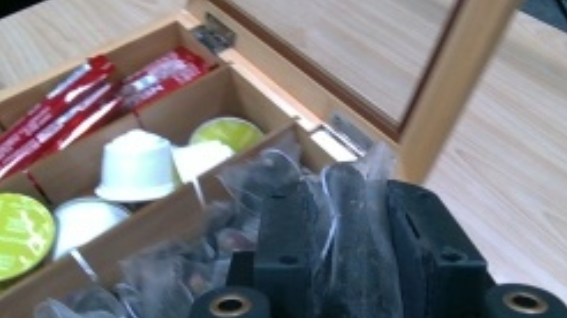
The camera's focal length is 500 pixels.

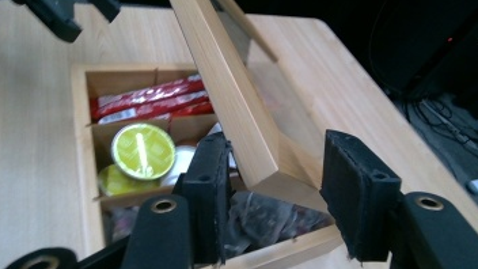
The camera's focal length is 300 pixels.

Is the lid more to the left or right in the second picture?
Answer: Left.
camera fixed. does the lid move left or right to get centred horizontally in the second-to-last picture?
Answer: Left.
